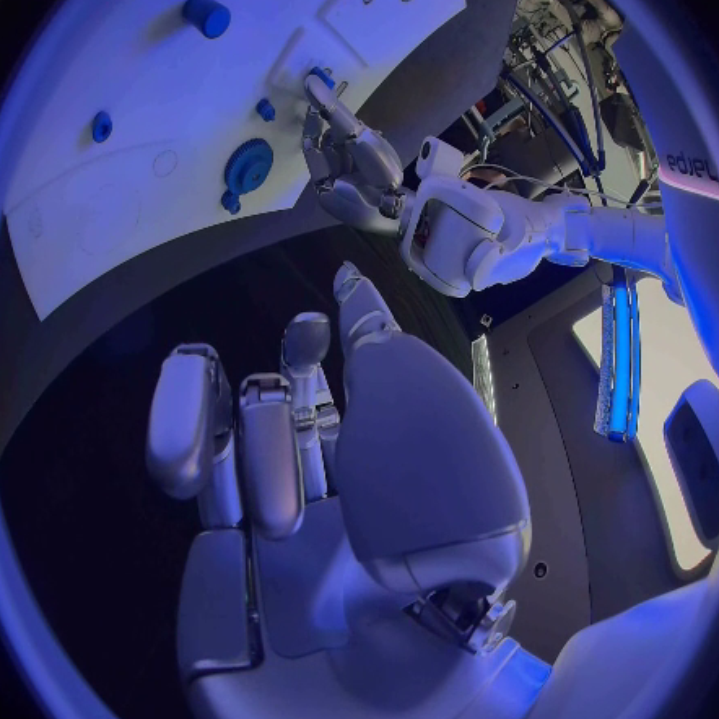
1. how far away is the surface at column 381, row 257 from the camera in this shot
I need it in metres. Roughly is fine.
~1.6 metres.
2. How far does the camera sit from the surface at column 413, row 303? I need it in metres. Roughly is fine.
~1.8 metres.
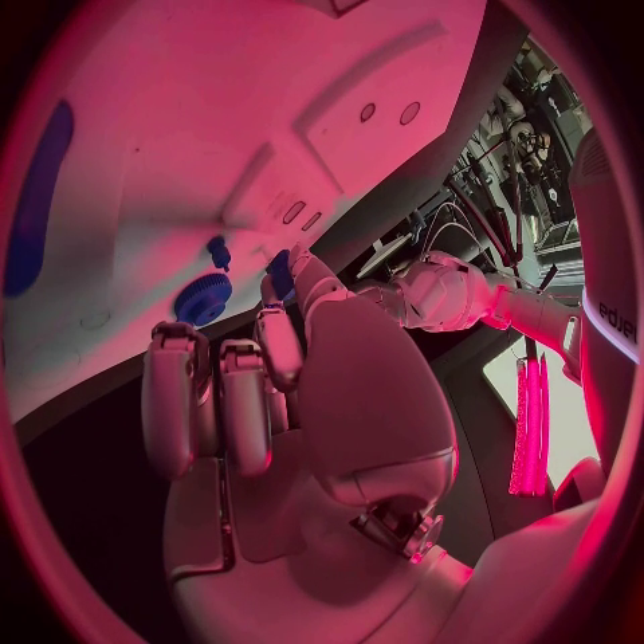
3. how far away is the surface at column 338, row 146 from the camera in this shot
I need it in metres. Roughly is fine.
~0.1 metres.
